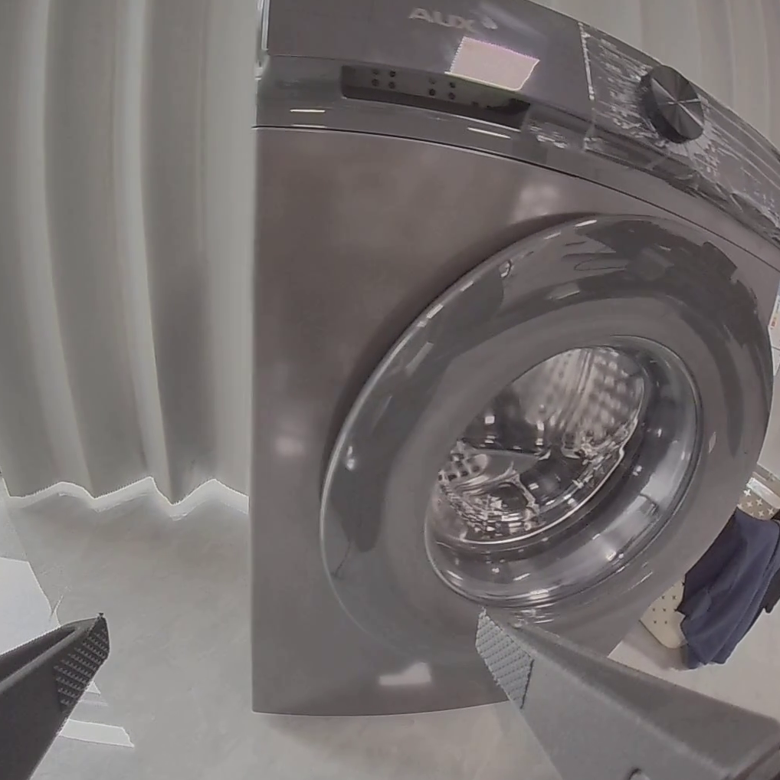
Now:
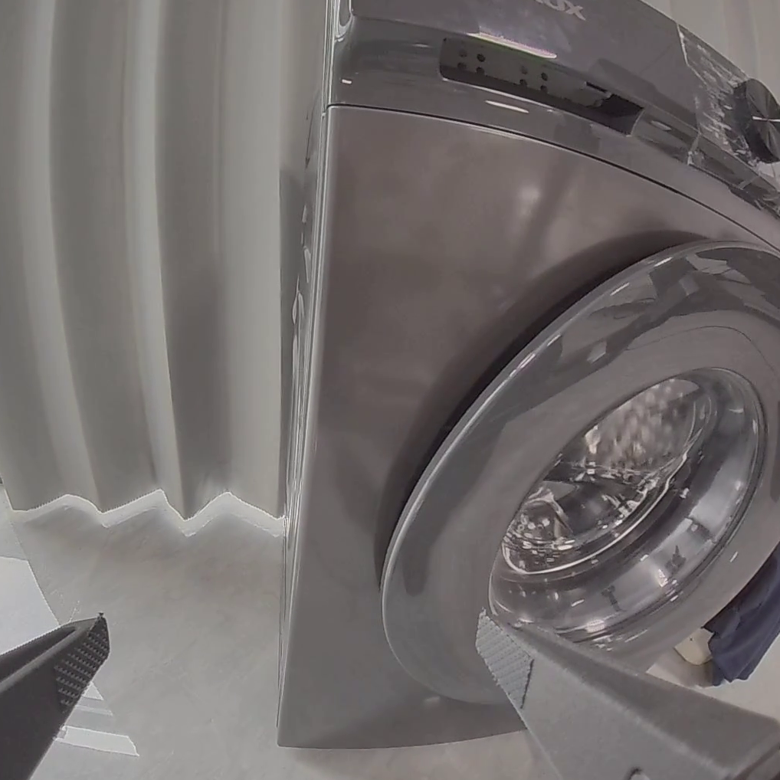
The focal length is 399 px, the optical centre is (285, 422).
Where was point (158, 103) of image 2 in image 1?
[143, 111]
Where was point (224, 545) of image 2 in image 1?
[209, 528]
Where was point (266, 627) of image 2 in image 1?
[246, 604]
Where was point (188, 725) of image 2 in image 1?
[170, 693]
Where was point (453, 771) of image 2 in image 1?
[422, 742]
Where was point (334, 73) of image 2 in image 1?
[257, 100]
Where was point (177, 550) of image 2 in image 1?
[165, 532]
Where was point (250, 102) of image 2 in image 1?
[229, 108]
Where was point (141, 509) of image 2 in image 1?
[131, 495]
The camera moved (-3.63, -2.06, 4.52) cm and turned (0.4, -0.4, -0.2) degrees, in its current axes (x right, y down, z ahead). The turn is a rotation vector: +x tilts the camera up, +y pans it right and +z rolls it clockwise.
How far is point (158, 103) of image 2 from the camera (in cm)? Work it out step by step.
Same point in image 1: (143, 111)
Lens distortion: too large to triangulate
Depth ≈ 53.7 cm
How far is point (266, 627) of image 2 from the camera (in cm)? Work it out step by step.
Same point in image 1: (246, 604)
Lens distortion: too large to triangulate
Depth ≈ 69.6 cm
